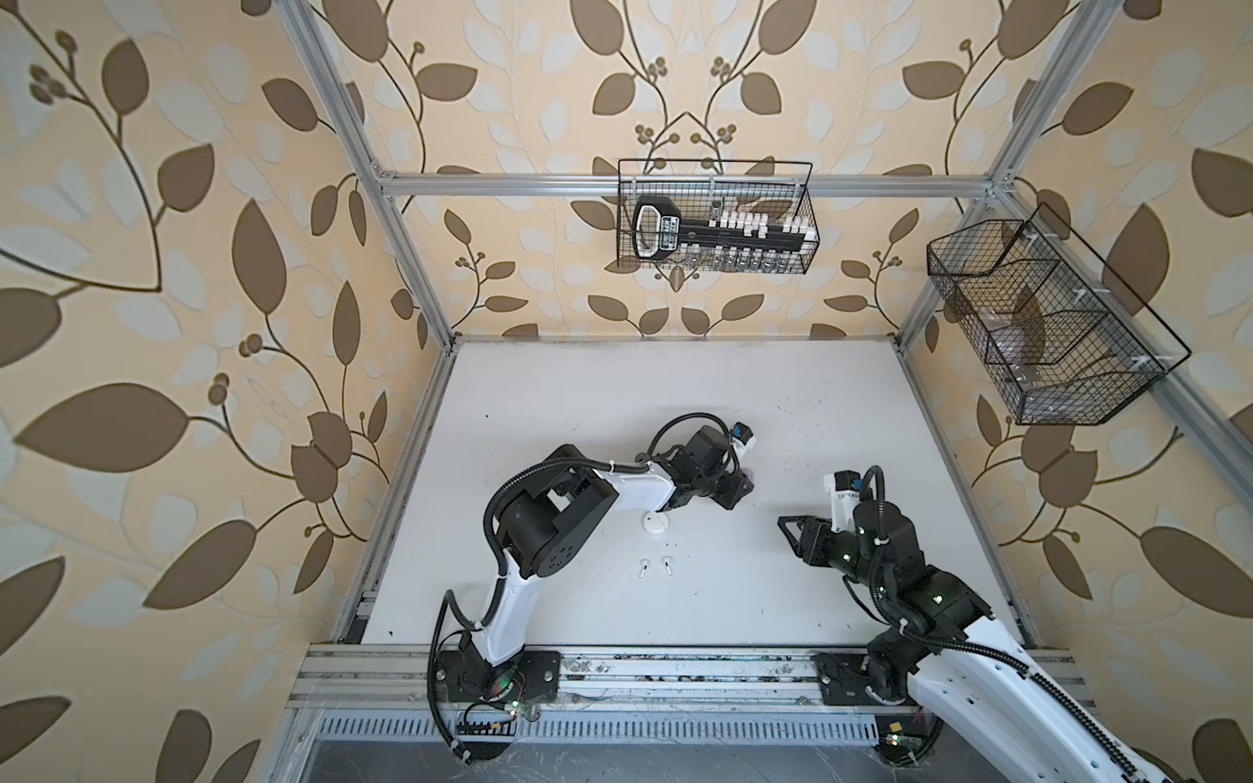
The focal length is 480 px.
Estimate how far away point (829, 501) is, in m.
0.72
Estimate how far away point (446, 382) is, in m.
1.16
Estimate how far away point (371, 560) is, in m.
0.93
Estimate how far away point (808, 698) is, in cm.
73.6
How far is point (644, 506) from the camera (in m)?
0.68
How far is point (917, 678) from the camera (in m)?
0.62
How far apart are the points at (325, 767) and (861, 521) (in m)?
0.83
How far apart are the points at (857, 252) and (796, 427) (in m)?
0.41
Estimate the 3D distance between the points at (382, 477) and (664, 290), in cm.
74.3
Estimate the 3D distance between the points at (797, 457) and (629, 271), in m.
0.56
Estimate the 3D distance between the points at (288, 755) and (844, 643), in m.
0.86
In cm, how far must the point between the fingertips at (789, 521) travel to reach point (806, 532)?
8.7
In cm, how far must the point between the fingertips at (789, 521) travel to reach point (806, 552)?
10.8
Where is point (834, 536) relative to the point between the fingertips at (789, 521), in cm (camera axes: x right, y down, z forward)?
3.4, -0.7, -10.3
